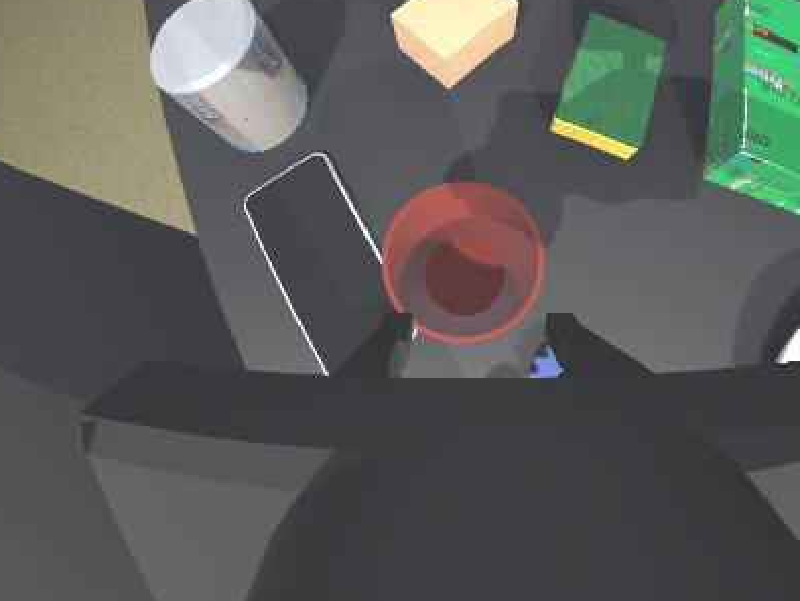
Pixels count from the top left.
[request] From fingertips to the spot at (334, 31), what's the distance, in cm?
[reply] ~30.1 centimetres.
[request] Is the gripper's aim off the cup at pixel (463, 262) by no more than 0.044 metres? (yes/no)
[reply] Yes.
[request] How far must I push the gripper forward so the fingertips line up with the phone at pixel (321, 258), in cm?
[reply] ~16.0 centimetres.
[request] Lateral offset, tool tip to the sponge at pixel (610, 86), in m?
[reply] Right by 0.099 metres.
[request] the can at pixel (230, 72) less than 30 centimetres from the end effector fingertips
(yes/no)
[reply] Yes.
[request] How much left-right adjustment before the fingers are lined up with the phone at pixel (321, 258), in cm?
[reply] Left by 9.7 centimetres.
